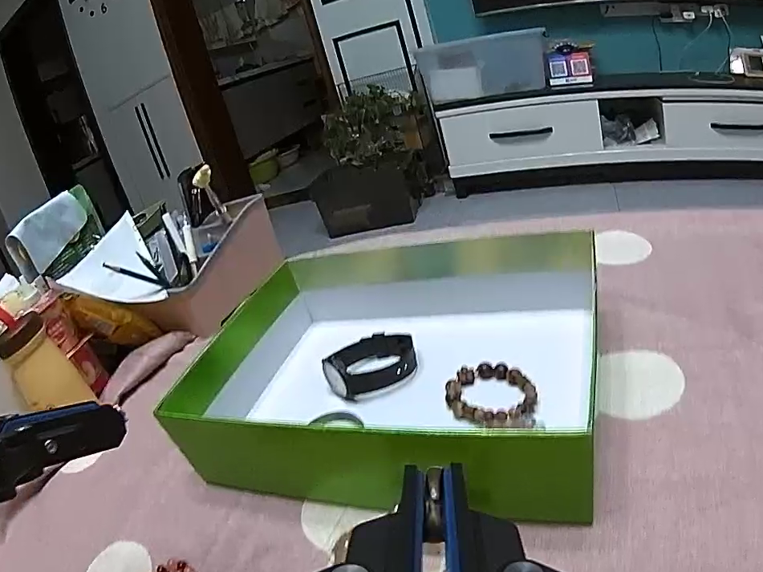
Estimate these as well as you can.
Q: Could you tell me the width of the black watch at (347, 384) (cm)? Round it. Leave out the unit.
A: 7
Q: Between the black watch at (347, 384) and the green box at (521, 475), which is nearer the lens?
A: green box
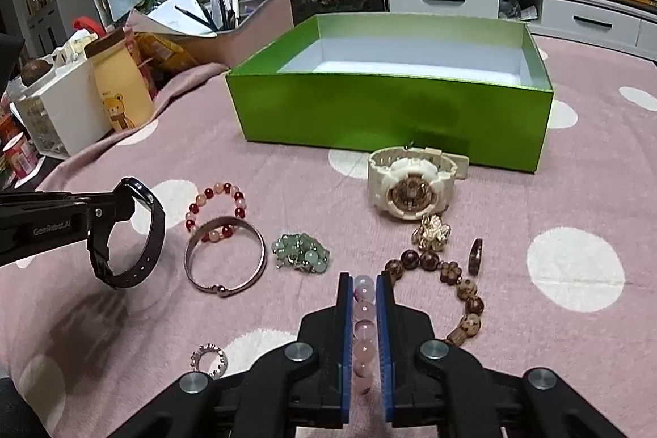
Q: Could you tell me the width of the watch at (411, 182) (cm)? Round it. Leave out the unit.
A: 6
